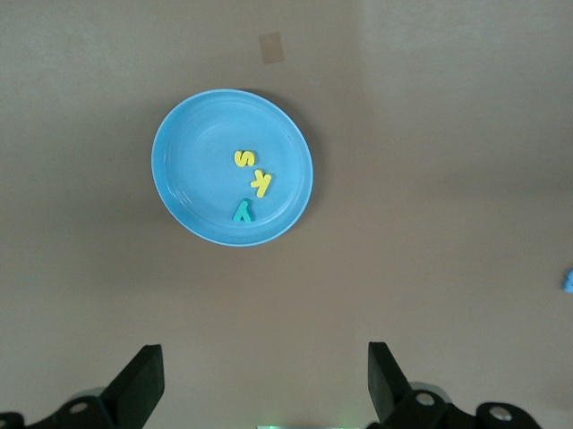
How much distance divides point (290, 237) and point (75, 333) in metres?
0.42

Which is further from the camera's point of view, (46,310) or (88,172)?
(46,310)

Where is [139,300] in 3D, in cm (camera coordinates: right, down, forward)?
(-23.8, 13.1, 54.7)

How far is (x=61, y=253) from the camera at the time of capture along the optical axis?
0.52 meters

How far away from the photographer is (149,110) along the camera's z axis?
421mm

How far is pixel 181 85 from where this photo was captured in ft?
1.33

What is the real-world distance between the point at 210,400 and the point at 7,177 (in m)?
0.49

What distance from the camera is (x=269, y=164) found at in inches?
17.00

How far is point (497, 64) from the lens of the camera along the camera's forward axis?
373 millimetres

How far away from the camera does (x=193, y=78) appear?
1.319 feet

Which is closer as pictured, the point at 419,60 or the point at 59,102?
the point at 419,60

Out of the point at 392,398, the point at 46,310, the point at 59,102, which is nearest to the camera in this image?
the point at 392,398

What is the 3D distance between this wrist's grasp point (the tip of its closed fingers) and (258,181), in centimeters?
29.4

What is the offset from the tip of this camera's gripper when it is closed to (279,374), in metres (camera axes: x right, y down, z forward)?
(-0.006, 0.205, 0.427)

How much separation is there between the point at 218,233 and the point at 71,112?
238mm

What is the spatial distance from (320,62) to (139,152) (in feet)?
0.83

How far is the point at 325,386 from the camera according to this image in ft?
1.95

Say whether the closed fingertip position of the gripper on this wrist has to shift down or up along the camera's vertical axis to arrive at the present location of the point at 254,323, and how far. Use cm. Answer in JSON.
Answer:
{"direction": "down", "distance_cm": 10.4}

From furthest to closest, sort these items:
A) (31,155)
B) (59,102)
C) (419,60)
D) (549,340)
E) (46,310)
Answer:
(46,310)
(549,340)
(31,155)
(59,102)
(419,60)

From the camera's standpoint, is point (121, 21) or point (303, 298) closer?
point (121, 21)

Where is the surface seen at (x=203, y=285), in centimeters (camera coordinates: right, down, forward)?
(-13.0, 10.2, 52.5)

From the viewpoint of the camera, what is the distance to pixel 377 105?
1.313 feet

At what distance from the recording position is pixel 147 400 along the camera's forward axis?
133mm

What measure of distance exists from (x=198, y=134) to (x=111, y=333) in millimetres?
388

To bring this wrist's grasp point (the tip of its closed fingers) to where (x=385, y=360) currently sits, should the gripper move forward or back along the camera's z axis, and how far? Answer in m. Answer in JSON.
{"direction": "back", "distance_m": 0.035}

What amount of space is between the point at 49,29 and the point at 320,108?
0.32 meters

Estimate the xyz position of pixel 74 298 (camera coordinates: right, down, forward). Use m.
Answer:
(-0.346, 0.129, 0.555)
